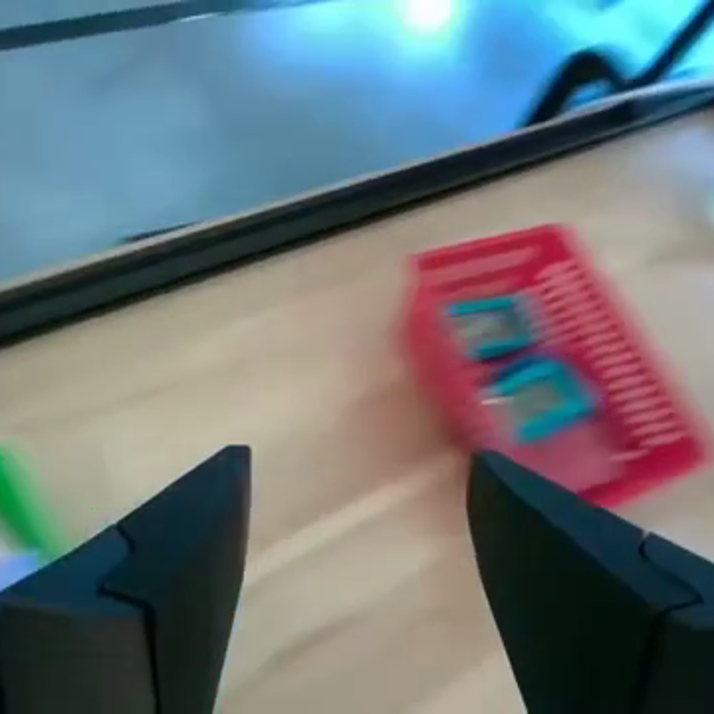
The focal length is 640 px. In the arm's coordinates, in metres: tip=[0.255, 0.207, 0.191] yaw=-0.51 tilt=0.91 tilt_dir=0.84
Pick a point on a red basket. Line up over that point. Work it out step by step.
Red basket: pixel (641, 443)
Spot straight below the gripper: (202, 634)
Error right in the picture ≈ 0.224 m
Error up in the picture ≈ 0.097 m
Picture right, in the arm's axes = (cos(yaw), sin(yaw)) = (cos(-0.51), sin(-0.51)) = (0.873, -0.488)
Picture up, in the arm's axes = (-sin(yaw), cos(yaw)) = (0.488, 0.873)
Move = error right × picture right + error up × picture up = 0.224 × (0.873, -0.488) + 0.097 × (0.488, 0.873) = (0.243, -0.025) m
Goal = tip + move = (0.255, 0.207) + (0.243, -0.025) = (0.498, 0.182) m
Distance to move = √(0.243² + (-0.025)²) = 0.244 m
Already lined up (within 0.02 m)? 0.244 ≥ 0.02, so no
